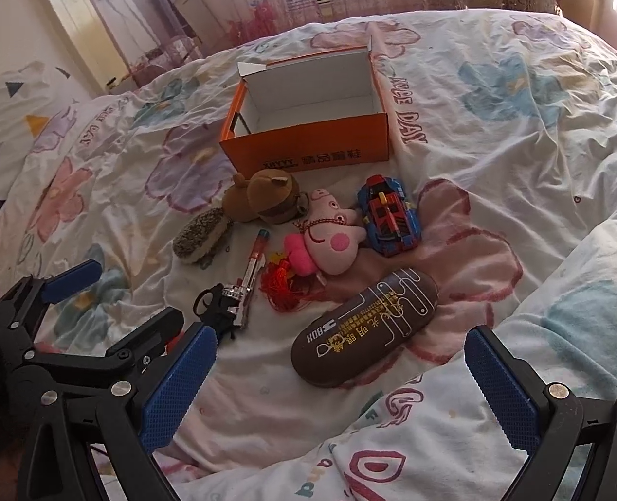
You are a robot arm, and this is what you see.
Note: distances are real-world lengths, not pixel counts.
[INFO] pixel (x=541, y=127) / pixel (x=543, y=238) distance: 0.18 m
[INFO] pixel (x=454, y=250) / pixel (x=288, y=262) distance: 0.18 m
[INFO] pixel (x=204, y=34) / pixel (x=302, y=453) distance: 2.55 m
[INFO] pixel (x=454, y=250) depth value: 0.29 m
[INFO] closest between pixel (x=342, y=197) and pixel (x=204, y=34): Pixel (x=342, y=197)
[INFO] pixel (x=543, y=238) depth (from camera): 0.26 m
[INFO] depth offset pixel (x=288, y=262) relative to pixel (x=302, y=453): 0.09 m
[INFO] estimated depth of pixel (x=541, y=127): 0.30 m
